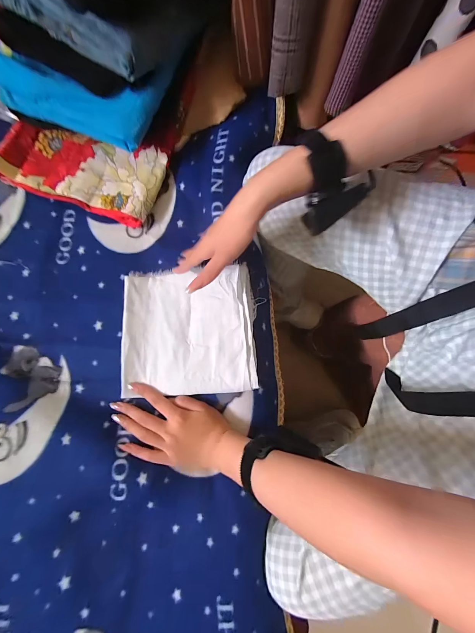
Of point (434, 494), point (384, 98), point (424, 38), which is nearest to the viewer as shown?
point (434, 494)

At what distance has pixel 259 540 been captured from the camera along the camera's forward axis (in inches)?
14.32

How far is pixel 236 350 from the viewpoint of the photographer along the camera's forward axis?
1.295 feet

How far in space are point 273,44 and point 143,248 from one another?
1.154 feet

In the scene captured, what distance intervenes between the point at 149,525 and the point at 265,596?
0.170 meters

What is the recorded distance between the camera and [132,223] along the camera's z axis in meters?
0.441

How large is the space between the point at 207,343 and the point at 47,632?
1.268 feet

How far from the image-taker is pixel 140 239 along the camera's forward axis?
45.4cm

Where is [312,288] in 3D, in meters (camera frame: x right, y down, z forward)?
(0.189, -0.073, 0.688)

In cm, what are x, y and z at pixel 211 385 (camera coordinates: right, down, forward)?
(-3.8, 9.8, 39.0)

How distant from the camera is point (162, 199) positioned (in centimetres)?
47.1

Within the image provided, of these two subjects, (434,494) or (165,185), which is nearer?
(434,494)

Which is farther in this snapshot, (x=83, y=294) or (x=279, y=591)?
(x=83, y=294)

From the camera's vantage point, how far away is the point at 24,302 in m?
0.424

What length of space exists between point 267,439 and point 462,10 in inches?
24.81

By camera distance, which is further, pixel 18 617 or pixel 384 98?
pixel 18 617

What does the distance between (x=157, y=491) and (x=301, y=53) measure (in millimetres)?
651

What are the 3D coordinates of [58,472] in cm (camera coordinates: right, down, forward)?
(-23.2, 20.0, 34.8)

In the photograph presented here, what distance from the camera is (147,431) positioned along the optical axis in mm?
374

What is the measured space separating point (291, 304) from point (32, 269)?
0.558 metres

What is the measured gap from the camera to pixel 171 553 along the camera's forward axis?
1.165 ft

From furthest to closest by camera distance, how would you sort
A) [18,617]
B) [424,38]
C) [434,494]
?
[424,38] → [18,617] → [434,494]

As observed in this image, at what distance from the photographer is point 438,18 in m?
0.379
